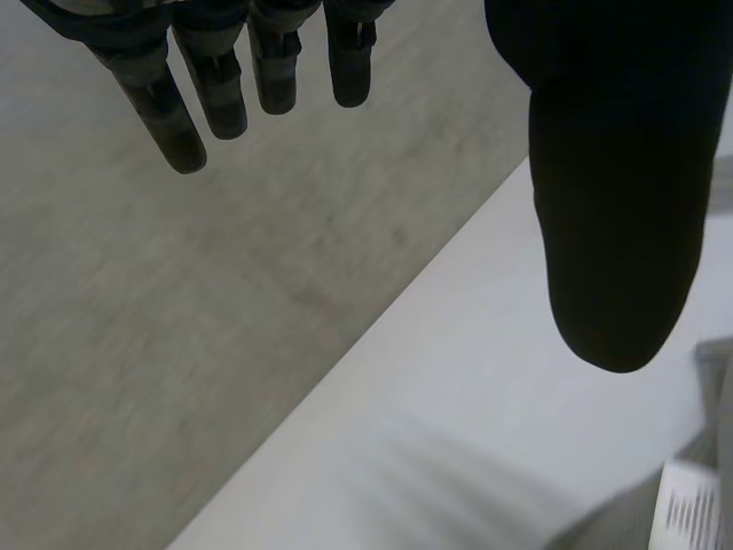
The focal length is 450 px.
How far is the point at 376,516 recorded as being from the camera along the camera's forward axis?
1.250 ft

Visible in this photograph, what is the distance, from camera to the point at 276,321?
2.120ft

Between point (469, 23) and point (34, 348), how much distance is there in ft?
2.729

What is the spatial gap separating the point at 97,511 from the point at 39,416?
0.138 m

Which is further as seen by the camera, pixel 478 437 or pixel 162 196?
pixel 162 196

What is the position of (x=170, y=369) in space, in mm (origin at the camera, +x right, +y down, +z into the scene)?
(-258, 118, 584)

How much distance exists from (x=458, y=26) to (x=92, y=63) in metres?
0.582

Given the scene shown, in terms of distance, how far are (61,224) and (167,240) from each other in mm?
118

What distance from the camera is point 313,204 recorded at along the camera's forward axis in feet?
2.200

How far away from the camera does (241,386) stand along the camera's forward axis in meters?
0.624

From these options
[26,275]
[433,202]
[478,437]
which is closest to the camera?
[478,437]

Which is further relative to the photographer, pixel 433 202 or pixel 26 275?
pixel 433 202

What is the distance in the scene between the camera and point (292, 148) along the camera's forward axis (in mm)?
657

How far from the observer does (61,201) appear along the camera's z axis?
53.2 cm

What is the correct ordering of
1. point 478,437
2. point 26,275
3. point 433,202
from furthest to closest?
point 433,202, point 26,275, point 478,437

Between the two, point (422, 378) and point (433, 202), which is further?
point (433, 202)

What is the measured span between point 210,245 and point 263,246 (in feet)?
0.240

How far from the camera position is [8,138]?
509 millimetres

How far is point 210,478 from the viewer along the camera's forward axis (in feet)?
1.981

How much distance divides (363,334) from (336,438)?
0.212 meters

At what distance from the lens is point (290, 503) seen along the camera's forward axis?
1.562ft

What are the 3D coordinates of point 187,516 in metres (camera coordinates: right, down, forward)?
(-0.239, 0.314, 0.590)

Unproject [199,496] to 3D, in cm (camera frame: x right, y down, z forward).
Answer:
(-22.5, 29.2, 59.7)
